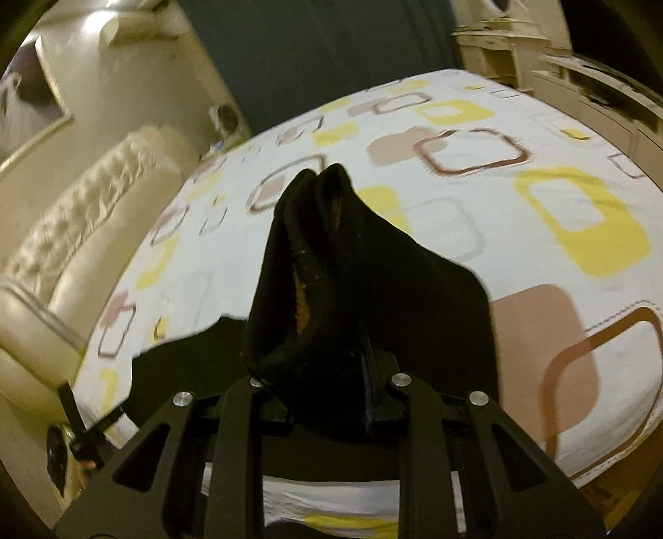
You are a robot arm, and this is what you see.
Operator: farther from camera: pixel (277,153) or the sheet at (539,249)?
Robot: Pixel (277,153).
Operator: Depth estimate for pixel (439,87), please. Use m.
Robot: About 0.862 m.
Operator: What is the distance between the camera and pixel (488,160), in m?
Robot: About 0.418 m.
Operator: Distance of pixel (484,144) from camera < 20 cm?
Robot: No.
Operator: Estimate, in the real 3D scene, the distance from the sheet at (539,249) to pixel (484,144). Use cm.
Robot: About 32.2 cm.
